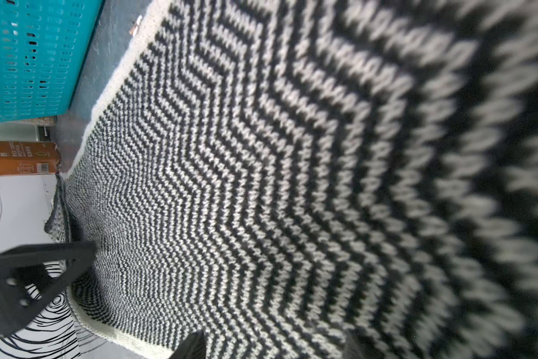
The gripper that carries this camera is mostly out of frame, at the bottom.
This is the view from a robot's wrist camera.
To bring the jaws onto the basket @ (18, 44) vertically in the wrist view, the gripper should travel 4.6 inches up.
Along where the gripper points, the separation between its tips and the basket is 7.2 inches.
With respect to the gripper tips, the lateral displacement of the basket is 9.1 inches to the left.
